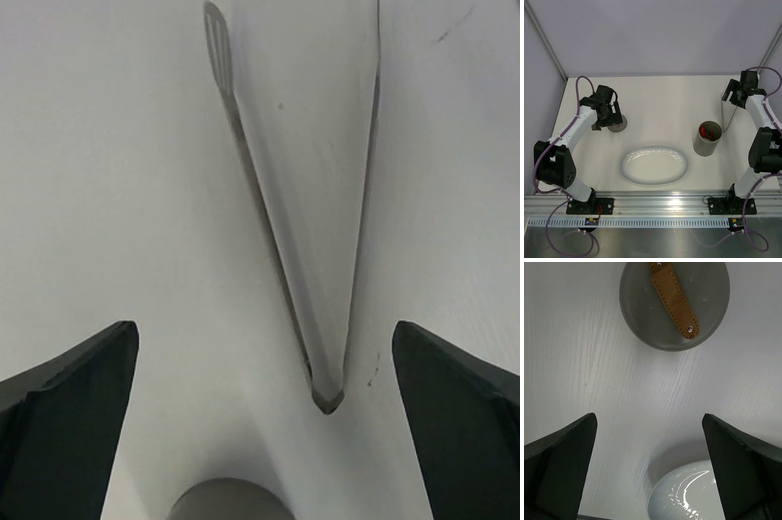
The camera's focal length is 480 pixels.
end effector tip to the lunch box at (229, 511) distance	8.0 inches
